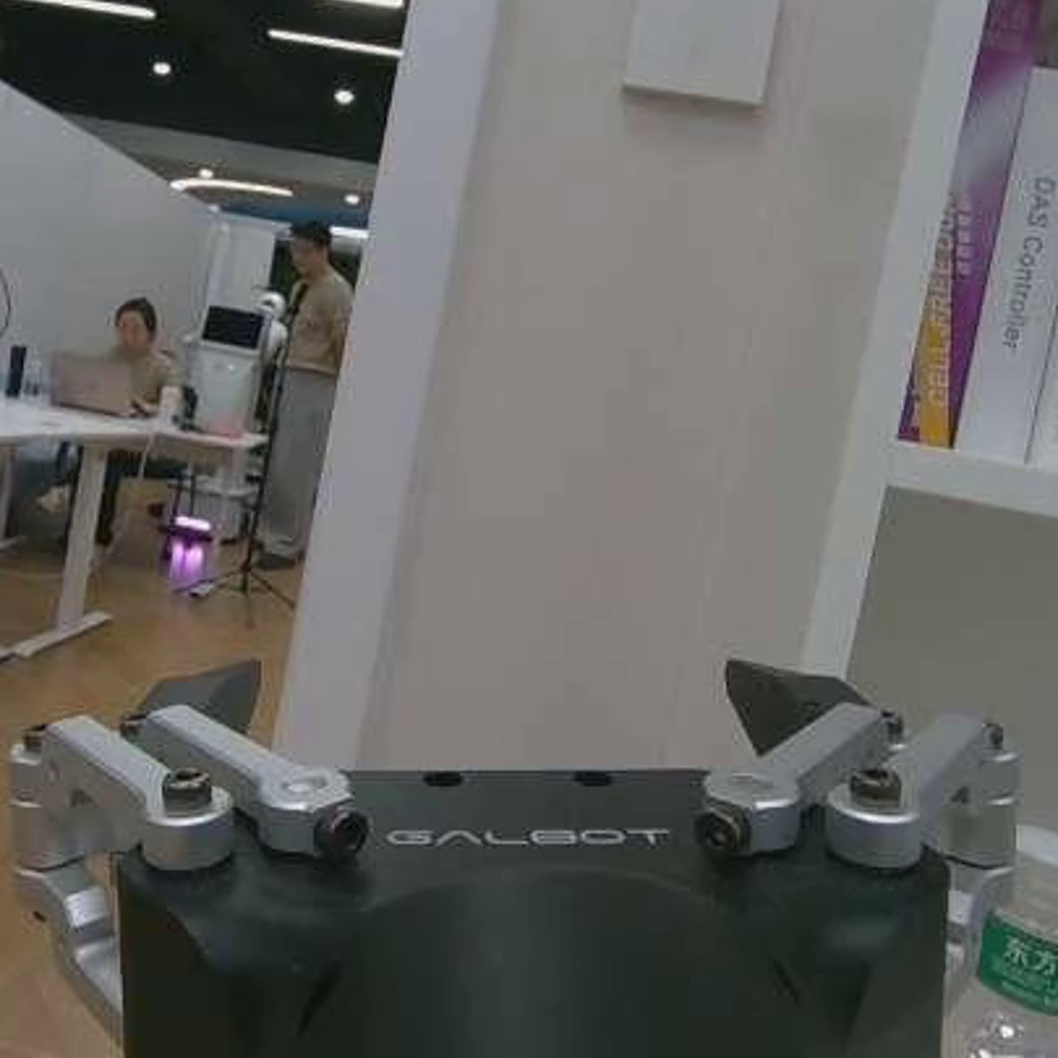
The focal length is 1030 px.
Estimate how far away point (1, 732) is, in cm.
253.9
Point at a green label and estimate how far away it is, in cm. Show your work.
Pixel: (1041, 973)
Edge pixels: (1022, 1003), (1044, 942)
Size in pixels = √((1044 − 1022)² + (1003 − 942)²) = 65 px
Real size ≈ 2.5 cm
Distance from the camera = focal length × real size ÷ size in pixels = 1030 × 2.5 ÷ 65 = 39.6 cm
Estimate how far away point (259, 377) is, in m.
4.93
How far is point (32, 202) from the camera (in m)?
5.28
